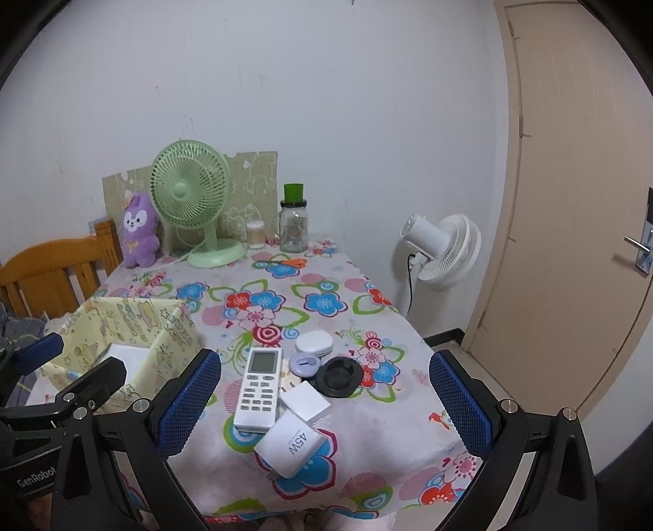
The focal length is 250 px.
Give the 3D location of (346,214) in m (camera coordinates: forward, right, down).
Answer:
(0.844, 0.075, -0.223)

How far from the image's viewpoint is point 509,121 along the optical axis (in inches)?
30.55

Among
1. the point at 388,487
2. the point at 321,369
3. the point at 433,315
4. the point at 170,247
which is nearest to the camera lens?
the point at 388,487

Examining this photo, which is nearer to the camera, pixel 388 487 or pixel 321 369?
pixel 388 487

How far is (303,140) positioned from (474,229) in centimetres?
61.7

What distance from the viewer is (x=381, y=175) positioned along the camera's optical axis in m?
0.810

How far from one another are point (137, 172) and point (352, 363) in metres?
0.801

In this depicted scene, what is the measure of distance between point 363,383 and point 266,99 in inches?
30.09

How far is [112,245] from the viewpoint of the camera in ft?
1.939

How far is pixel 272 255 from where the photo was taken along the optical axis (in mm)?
683

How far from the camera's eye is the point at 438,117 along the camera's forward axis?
74.3 centimetres

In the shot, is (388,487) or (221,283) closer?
(388,487)

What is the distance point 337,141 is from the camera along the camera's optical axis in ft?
2.351

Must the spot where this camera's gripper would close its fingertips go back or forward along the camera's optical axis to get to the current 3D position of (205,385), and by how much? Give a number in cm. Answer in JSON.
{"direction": "back", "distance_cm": 3.8}

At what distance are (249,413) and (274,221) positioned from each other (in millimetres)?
653

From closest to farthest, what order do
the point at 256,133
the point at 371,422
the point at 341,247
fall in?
the point at 371,422 → the point at 256,133 → the point at 341,247

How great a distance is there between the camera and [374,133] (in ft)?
2.397

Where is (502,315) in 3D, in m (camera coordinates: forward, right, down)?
(1.061, 0.924, 0.186)

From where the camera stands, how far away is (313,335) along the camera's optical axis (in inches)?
14.34

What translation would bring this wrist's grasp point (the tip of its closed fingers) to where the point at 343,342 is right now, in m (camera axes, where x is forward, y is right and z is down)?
(0.247, 0.029, 0.060)

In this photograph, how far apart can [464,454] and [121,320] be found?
494mm

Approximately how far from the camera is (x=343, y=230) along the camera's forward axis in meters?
0.869

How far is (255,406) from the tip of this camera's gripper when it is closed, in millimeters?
164

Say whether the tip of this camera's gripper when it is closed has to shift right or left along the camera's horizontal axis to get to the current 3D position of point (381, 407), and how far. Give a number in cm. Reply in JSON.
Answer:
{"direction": "right", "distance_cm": 6.8}

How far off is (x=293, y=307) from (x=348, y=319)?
103 mm

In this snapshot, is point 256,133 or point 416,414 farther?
point 256,133

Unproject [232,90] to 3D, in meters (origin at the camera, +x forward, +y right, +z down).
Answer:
(0.551, -0.272, -0.558)
